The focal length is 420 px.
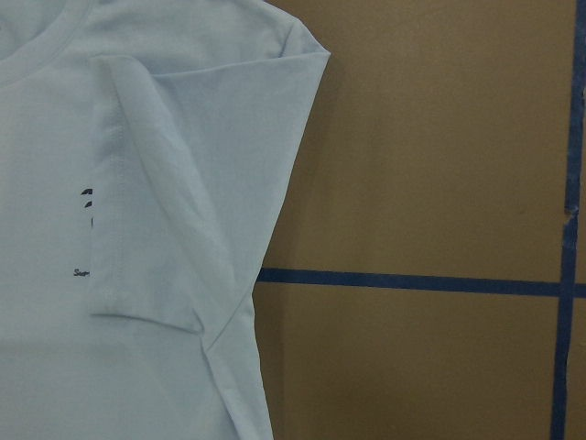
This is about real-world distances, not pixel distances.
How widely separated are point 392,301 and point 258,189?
12.1cm

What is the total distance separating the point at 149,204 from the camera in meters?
0.30

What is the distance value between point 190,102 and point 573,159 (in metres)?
0.27

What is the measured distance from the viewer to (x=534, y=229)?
29.2cm

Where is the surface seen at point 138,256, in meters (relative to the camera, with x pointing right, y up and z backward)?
(-0.109, -0.026, -0.296)

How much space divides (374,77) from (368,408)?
23.1 cm

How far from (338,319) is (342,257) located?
4.4 cm

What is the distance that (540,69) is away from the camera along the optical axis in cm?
29.1

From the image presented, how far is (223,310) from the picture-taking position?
0.29 meters

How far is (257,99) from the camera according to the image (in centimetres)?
29.7

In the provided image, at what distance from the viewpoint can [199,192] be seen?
11.67 inches

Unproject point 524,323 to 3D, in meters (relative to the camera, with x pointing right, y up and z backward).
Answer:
(0.159, -0.072, -0.292)

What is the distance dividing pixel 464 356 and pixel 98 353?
0.839ft

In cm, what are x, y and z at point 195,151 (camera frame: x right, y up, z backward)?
(-6.9, 4.7, -29.8)

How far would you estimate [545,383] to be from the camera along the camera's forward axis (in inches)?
11.48

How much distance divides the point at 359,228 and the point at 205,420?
0.17 metres

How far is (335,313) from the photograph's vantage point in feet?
0.97

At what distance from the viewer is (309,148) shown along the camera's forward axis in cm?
29.7
